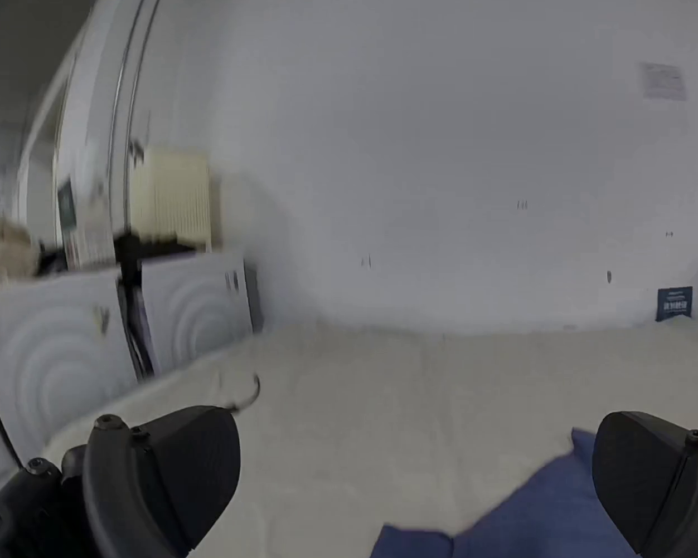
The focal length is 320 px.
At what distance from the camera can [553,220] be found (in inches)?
38.20

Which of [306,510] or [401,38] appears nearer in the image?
[306,510]

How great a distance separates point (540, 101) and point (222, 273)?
4.895ft

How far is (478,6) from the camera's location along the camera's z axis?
2.996 feet

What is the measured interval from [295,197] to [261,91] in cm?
64.1

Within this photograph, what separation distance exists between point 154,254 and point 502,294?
1.358 m

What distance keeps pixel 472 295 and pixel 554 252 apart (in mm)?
360

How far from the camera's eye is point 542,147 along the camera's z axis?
940 mm

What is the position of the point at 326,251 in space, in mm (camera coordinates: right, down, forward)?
(-100, -119, 1424)

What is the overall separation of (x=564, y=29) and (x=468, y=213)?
2.945 ft

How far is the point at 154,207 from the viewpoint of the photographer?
128.6 cm

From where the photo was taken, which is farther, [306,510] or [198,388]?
[198,388]

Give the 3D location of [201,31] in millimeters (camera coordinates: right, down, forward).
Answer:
(-1159, -1668, 1661)

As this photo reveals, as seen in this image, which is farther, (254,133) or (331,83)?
(254,133)

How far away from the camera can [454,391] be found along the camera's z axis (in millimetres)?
692

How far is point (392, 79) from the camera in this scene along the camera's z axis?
1.150 metres

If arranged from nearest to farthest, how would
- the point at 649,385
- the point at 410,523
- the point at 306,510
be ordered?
the point at 410,523 < the point at 306,510 < the point at 649,385

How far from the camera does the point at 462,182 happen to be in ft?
3.627

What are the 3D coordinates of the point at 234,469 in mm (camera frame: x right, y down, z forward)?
(-37, 57, 84)

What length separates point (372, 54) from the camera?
3.833ft

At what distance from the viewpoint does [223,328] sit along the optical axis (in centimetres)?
136.2

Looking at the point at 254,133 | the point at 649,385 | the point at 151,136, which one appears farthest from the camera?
the point at 151,136

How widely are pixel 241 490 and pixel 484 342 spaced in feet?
2.712
